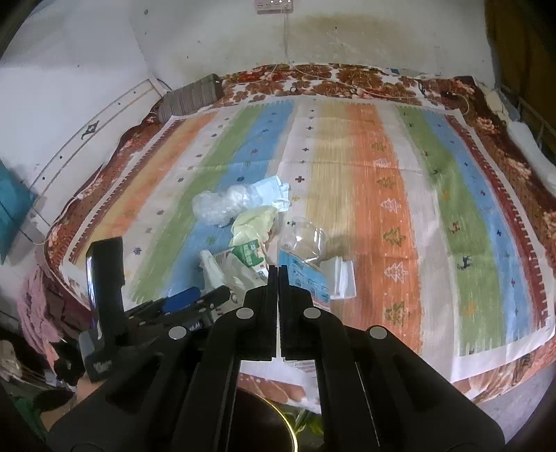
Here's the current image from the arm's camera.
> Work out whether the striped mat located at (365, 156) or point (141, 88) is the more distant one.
Point (141, 88).
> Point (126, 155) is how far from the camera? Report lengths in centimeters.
About 79.2 cm.
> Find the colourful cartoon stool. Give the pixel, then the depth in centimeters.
Not in frame.
